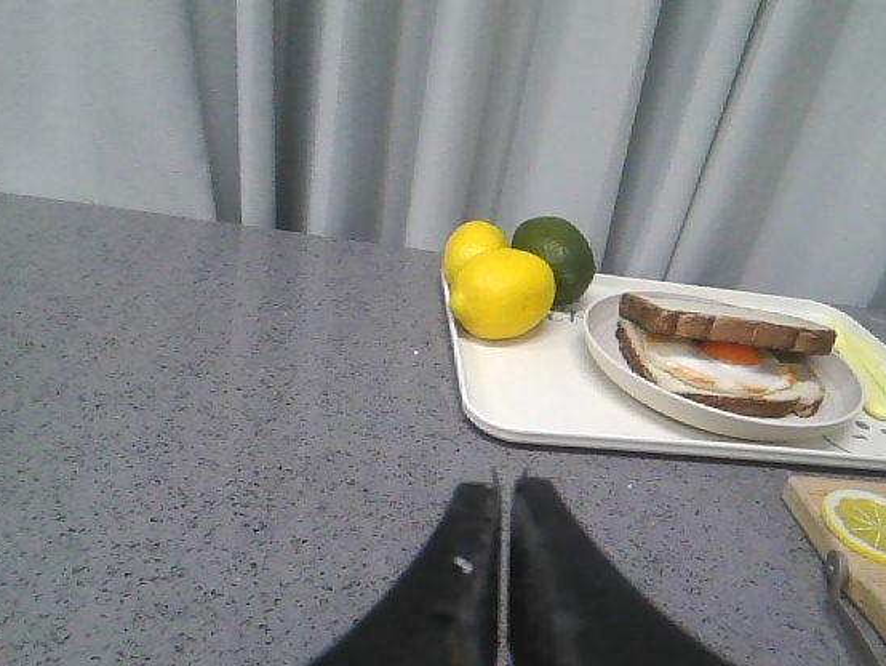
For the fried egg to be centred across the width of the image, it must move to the left.
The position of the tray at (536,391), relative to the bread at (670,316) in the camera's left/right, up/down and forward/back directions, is 89 millimetres left, 49 millimetres down and 8 millimetres back.
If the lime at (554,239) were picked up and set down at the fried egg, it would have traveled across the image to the right.
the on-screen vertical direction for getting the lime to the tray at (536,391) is down
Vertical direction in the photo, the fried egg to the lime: up.
